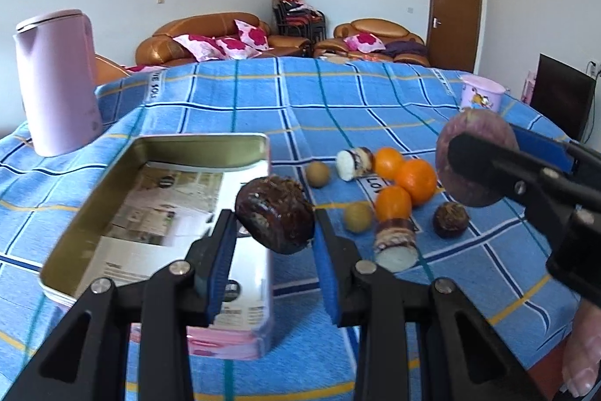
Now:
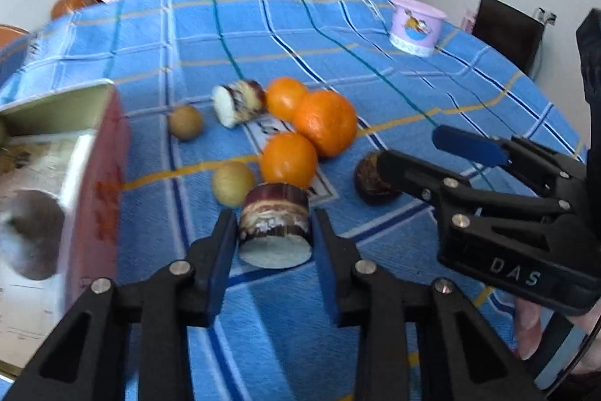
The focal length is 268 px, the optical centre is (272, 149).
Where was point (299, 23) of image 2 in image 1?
[387, 99]
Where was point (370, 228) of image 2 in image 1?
[442, 252]
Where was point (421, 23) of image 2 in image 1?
[484, 98]
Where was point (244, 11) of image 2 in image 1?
[343, 85]
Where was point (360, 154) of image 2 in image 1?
[437, 205]
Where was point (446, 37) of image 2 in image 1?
[505, 108]
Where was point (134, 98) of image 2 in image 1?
hidden
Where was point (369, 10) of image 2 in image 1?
[442, 86]
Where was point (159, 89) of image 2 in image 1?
[288, 145]
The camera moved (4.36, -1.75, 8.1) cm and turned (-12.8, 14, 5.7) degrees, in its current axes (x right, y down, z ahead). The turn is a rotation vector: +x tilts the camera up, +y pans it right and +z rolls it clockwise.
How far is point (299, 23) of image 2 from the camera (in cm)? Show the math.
In image 1: (387, 99)
Lens distortion: too large to triangulate
Depth by eye ≈ 40.1 cm
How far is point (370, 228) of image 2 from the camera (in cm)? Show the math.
In image 1: (442, 252)
Lens distortion: too large to triangulate
Depth by eye ≈ 14.9 cm
